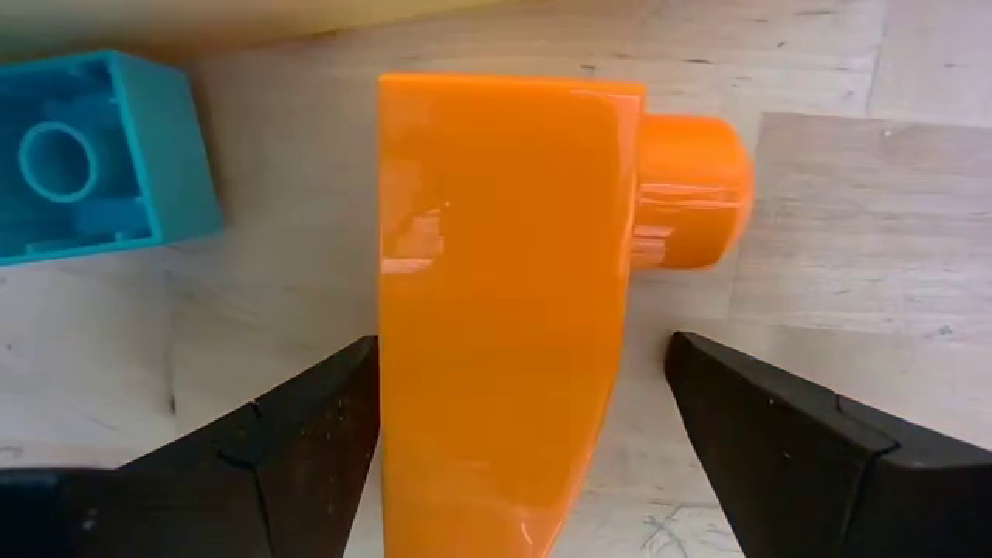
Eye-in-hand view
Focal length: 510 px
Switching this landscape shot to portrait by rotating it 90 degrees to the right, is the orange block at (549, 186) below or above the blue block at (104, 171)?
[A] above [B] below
[B]
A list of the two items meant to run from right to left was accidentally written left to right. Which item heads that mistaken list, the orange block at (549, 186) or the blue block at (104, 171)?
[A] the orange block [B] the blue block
[B]
